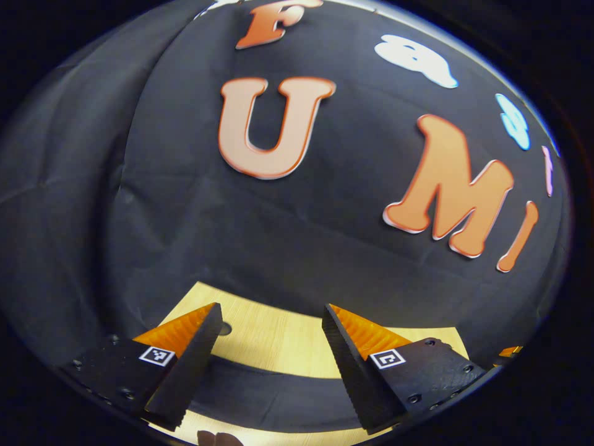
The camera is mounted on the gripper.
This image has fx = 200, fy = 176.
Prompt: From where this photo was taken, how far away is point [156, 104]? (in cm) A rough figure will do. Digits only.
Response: 43

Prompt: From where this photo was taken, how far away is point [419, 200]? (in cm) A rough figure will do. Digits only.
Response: 41

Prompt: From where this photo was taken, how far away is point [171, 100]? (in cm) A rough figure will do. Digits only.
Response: 44

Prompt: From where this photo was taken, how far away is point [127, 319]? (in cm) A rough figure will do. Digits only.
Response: 56

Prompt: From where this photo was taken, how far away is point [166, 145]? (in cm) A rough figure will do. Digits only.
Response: 51

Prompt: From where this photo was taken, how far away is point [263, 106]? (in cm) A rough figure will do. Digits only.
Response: 46

